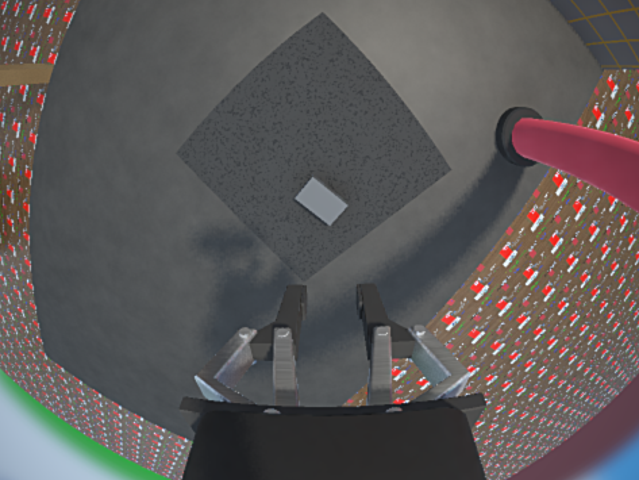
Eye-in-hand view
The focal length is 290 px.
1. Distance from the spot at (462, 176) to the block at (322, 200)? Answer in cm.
Around 20.5 cm.
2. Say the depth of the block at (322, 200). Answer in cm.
Around 38.4 cm.
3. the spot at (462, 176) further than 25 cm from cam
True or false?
True.
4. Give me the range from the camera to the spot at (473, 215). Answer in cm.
Around 40.4 cm.
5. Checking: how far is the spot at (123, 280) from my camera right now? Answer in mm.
Around 471 mm.
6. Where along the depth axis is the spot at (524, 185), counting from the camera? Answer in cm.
Around 37.9 cm.
